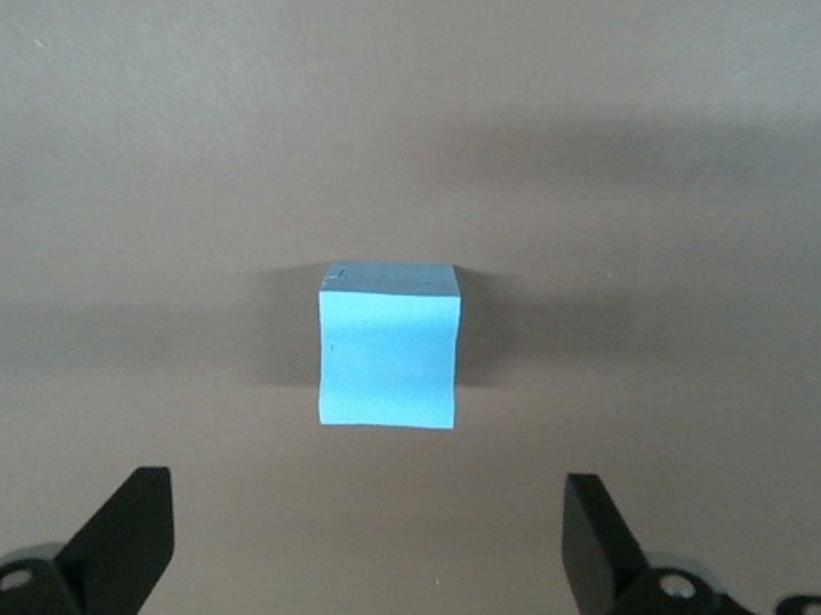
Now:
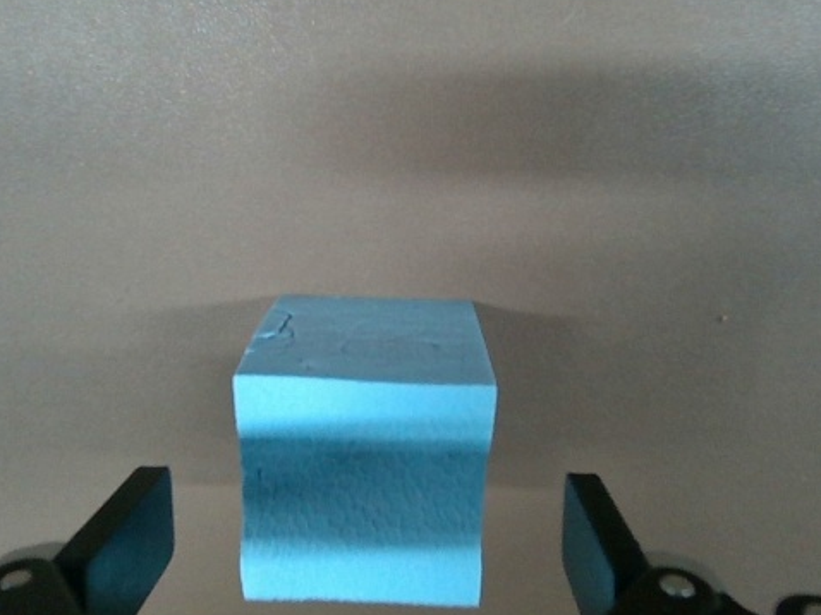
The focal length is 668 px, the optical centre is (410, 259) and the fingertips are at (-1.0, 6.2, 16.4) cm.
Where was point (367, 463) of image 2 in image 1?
[390, 340]
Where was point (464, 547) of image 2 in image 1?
[442, 388]
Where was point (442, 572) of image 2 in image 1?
[432, 409]
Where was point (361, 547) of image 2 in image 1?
[386, 391]
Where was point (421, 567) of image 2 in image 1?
[419, 406]
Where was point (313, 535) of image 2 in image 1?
[360, 383]
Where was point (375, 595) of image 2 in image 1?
[394, 420]
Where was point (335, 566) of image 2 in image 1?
[371, 404]
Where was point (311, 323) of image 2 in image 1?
[356, 273]
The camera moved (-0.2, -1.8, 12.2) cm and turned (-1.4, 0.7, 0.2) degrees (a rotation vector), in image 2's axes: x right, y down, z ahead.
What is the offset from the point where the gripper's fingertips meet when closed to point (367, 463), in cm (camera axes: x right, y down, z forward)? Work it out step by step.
In image 1: (390, 340)
Lens distortion: small
Without the rotation = (390, 340) rotated by (1.4, -0.7, -0.2) degrees = (382, 324)
Disparity in y = 324 - 463 = -139 px
Pixels from centre = 324 - 259 = 65 px
Depth = (focal length * move down - pixels from centre * move ahead) / disparity = (668 * (-1.8) - 65 * 12.2) / (-139) = (-1202.4 - 793) / (-139) = -1995.4 / (-139) = 14.4 cm
Right of the camera = (x - centre x) * depth / focal length = (367 - 410) * 14.4 / 668 = -0.9 cm
Down from the camera = (y - centre y) * depth / focal length = (463 - 259) * 14.4 / 668 = 4.4 cm
From the fingertips = (right, down, depth) - fingertips = (-0.9, 4.4, 14.4) - (-1.0, 6.2, 16.4) = (0.1, -1.8, -2.0) cm
If I closed now, would that point be between the fingertips? no
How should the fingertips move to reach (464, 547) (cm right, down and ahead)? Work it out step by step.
In image 1: (442, 388)
Lens distortion: small
Without the rotation = (442, 388) rotated by (1.4, -0.7, -0.2) degrees = (434, 371)
Disparity in y = 371 - 547 = -176 px
Pixels from centre = 371 - 259 = 112 px
Depth = (focal length * move down - pixels from centre * move ahead) / disparity = (668 * (-1.8) - 112 * 12.2) / (-176) = (-1202.4 - 1366.4) / (-176) = -2568.8 / (-176) = 14.6 cm
Right of the camera = (x - centre x) * depth / focal length = (464 - 410) * 14.6 / 668 = 1.2 cm
Down from the camera = (y - centre y) * depth / focal length = (547 - 259) * 14.6 / 668 = 6.3 cm
From the fingertips = (right, down, depth) - fingertips = (1.2, 6.3, 14.6) - (-1.0, 6.2, 16.4) = (2.2, 0.1, -1.8) cm
If I closed now, would that point be between the fingertips? maybe
